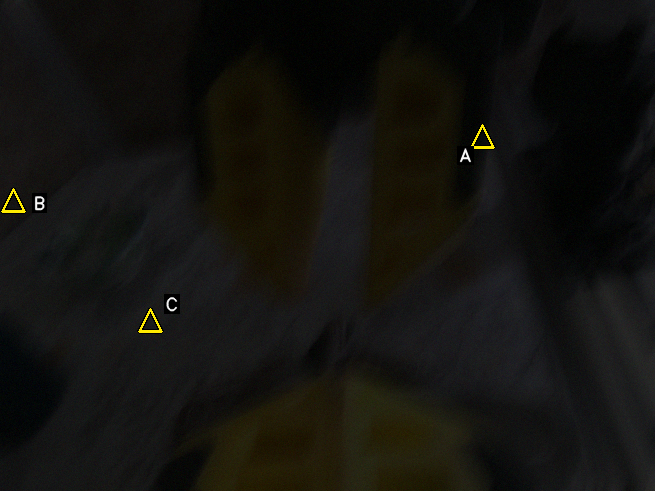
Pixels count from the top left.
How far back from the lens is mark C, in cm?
approx. 40 cm

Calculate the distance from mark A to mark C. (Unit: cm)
approx. 39 cm

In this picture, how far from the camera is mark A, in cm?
approx. 9 cm

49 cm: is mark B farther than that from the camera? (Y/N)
Y

